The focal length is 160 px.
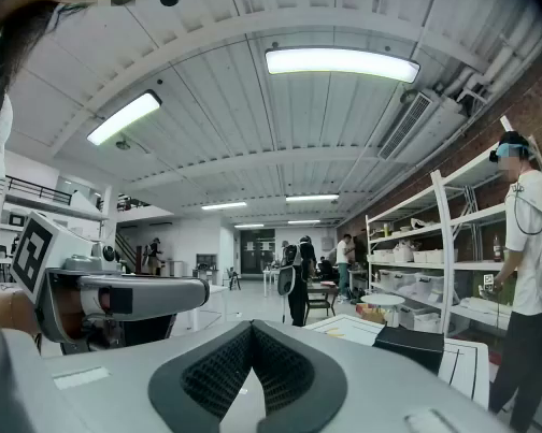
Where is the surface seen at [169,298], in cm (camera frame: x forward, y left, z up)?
(9.7, 7.5, -6.0)

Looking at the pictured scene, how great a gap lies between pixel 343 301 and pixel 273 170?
3454 millimetres

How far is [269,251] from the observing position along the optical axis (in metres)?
5.366

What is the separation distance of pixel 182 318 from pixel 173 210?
349.1 cm

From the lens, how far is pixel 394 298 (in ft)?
5.001

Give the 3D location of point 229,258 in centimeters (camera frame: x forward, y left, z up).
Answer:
(536.3, 143.1, -145.0)

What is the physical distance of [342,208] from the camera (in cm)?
558.4

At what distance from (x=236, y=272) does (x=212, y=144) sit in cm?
410.3

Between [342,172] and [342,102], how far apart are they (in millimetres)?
1842

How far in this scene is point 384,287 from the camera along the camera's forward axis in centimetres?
232.4

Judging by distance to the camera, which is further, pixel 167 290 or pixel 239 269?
pixel 239 269

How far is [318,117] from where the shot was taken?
6.662 feet

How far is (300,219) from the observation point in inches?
217.38

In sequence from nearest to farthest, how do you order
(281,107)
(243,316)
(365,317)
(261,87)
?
(261,87)
(281,107)
(365,317)
(243,316)

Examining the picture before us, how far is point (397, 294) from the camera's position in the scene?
6.469 feet

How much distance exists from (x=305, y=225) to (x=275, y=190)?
196.1 cm

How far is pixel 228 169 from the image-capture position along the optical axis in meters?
2.871

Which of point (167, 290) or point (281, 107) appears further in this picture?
point (281, 107)

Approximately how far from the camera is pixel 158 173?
296.1cm

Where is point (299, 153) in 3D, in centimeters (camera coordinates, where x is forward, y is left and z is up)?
(265.5, -47.8, 105.1)

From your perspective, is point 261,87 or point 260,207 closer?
point 261,87

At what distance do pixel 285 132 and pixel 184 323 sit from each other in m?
3.428

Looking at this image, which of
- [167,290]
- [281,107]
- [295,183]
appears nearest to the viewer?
[167,290]
